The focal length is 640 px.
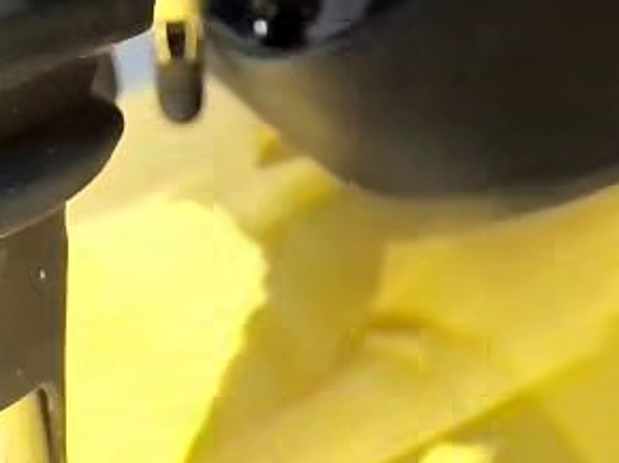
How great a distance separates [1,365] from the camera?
2.54 inches

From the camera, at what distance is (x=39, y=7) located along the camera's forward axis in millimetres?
50

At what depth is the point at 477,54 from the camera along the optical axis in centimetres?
12.3

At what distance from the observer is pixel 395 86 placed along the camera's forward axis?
0.13 metres

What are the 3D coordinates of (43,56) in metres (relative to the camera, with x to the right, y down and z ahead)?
(-0.023, -0.015, 0.053)

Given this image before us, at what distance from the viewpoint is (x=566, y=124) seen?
0.13 m

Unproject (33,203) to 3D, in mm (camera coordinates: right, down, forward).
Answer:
(-25, -2, 57)

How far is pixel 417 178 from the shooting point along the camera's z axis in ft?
0.49

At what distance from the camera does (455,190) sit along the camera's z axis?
151 mm

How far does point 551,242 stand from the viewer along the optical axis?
0.14m

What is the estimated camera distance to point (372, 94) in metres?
0.13
